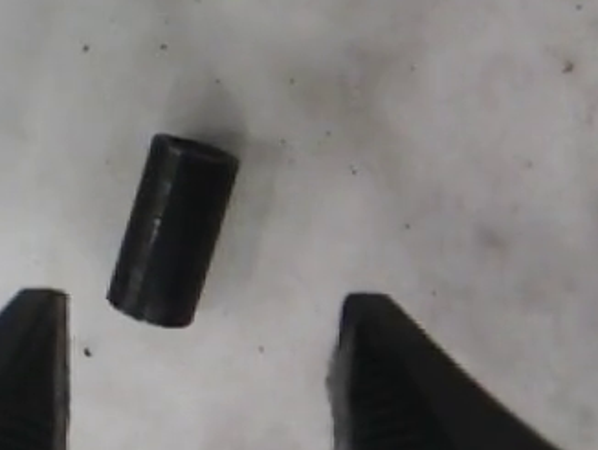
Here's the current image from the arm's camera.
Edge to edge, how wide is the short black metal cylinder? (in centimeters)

1.8 cm

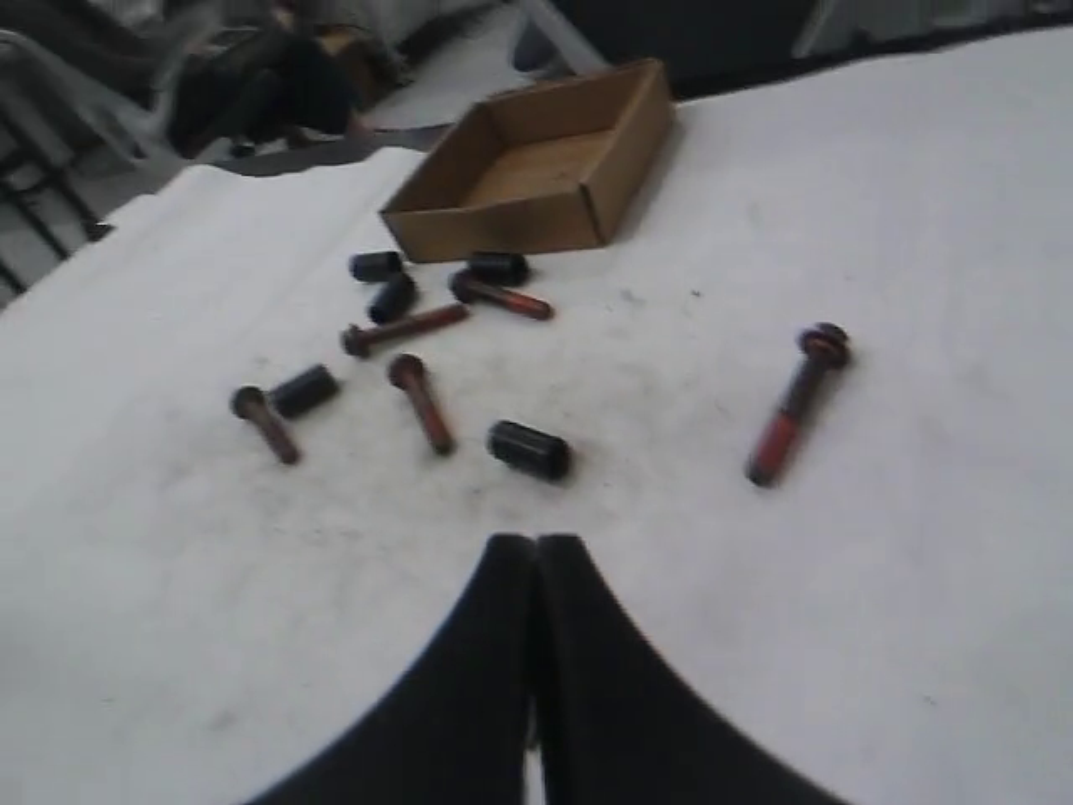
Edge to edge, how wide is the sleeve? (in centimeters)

1.8 cm

